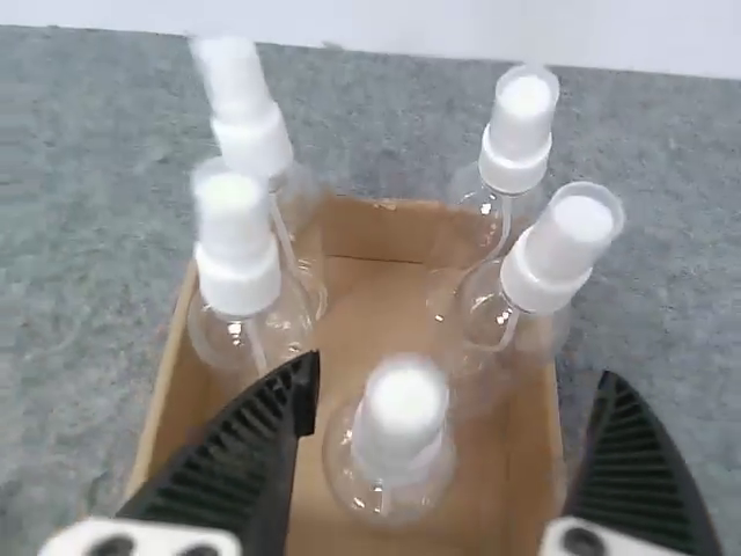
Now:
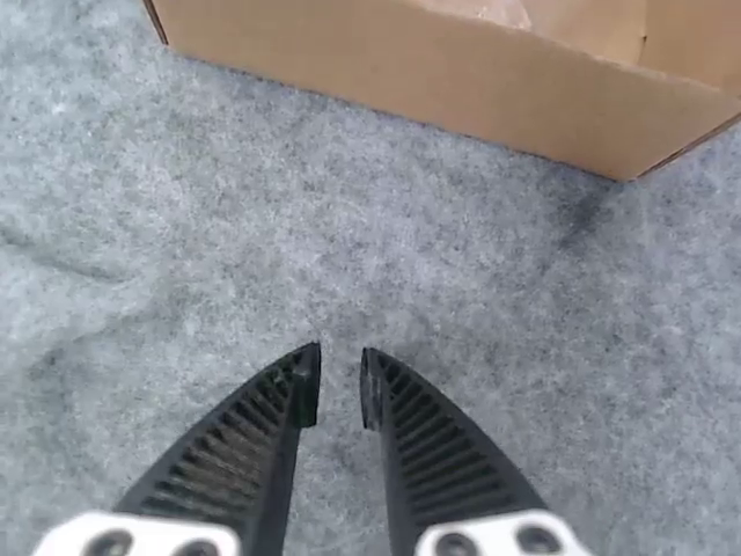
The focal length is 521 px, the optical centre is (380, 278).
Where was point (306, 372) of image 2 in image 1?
on the gripper
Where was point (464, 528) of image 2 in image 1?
on the gripper
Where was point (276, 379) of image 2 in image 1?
on the gripper
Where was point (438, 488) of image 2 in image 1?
on the gripper
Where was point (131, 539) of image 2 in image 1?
on the gripper
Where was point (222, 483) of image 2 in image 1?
on the gripper
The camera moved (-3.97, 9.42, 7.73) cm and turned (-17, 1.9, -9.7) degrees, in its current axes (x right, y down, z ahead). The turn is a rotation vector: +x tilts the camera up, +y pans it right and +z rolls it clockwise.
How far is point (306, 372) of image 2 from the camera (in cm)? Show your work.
In image 1: it moves with the camera, so can't triangulate
Depth by eye: about 11.6 cm
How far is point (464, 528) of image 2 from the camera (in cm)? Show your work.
In image 1: it moves with the camera, so can't triangulate
Depth by eye: about 7.5 cm
